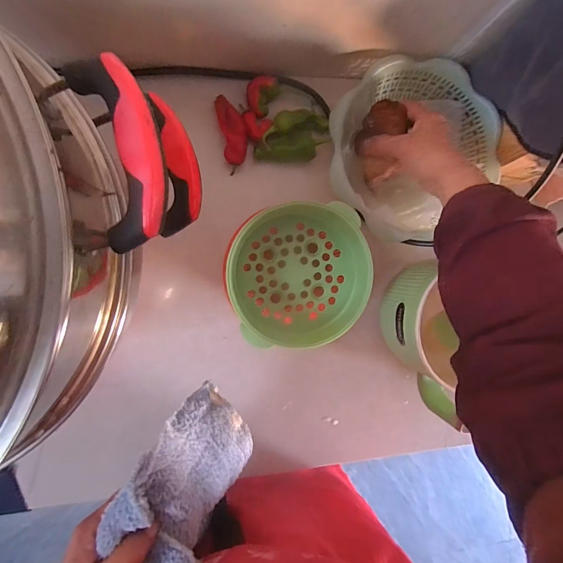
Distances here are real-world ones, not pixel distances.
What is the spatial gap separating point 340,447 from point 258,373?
6.66 inches

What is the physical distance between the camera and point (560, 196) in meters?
0.50

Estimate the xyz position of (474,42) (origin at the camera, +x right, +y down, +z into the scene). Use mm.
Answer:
(247, -306, 423)

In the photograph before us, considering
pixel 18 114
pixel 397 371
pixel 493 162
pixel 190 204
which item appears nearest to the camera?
pixel 18 114

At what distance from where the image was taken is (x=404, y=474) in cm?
132.0

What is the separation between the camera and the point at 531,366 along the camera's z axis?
0.23 meters

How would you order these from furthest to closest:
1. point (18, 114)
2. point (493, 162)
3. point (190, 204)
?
1. point (493, 162)
2. point (190, 204)
3. point (18, 114)

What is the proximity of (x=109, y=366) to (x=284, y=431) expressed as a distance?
266mm

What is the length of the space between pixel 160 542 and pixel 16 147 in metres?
0.30

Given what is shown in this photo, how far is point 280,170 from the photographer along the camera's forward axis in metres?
0.48

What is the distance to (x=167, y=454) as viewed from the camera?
272 mm

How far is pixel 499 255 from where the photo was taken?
0.28 meters

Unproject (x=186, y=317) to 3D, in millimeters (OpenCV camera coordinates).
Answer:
(-133, 51, 458)

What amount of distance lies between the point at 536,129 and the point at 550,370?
30.5cm

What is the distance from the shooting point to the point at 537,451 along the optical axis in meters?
0.19

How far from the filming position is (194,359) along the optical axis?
463 millimetres

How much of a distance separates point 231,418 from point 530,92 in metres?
0.50

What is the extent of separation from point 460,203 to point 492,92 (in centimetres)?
22.0

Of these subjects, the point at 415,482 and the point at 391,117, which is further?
the point at 415,482

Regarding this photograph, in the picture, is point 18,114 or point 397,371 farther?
point 397,371

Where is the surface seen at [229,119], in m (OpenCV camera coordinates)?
(-0.069, -0.213, 0.431)

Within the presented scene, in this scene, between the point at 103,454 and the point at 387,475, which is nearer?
the point at 103,454

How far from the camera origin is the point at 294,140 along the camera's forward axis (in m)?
0.45
